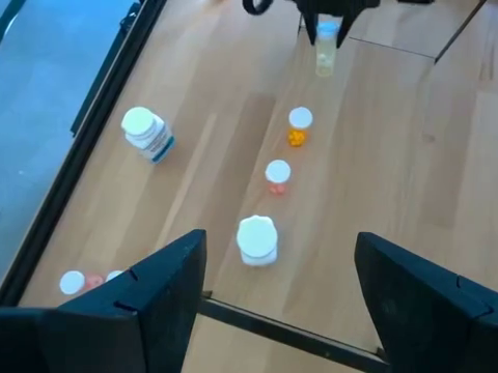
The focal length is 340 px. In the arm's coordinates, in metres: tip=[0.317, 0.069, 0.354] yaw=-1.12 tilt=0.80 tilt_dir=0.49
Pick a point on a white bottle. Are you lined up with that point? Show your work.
White bottle: at (148, 134)
Spot straight below the gripper: (272, 323)
Error right in the image ≈ -0.152 m
Error up in the image ≈ 0.223 m
Image right, in the arm's axes = (cos(yaw), sin(yaw)) = (cos(-1.12), sin(-1.12)) = (0.436, -0.900)
Image up, in the arm's axes = (-sin(yaw), cos(yaw)) = (0.900, 0.436)
Move = error right × image right + error up × image up = -0.152 × (0.436, -0.900) + 0.223 × (0.900, 0.436) = (0.134, 0.234) m
New position = tip + move = (0.317, 0.069) + (0.134, 0.234) = (0.451, 0.303) m
Distance to move = √(0.134² + 0.234²) = 0.270 m
Lined up (within 0.02 m)? 0.270 ≥ 0.02, so no
